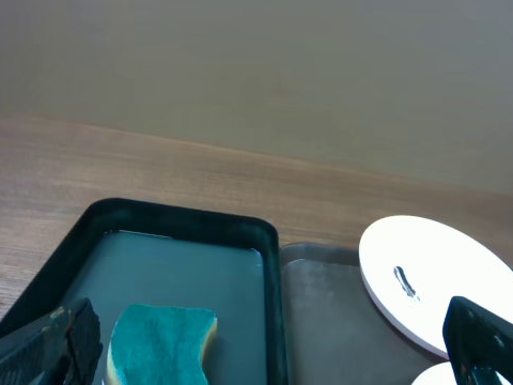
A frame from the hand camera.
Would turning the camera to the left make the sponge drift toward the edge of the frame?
No

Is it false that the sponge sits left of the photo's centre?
No

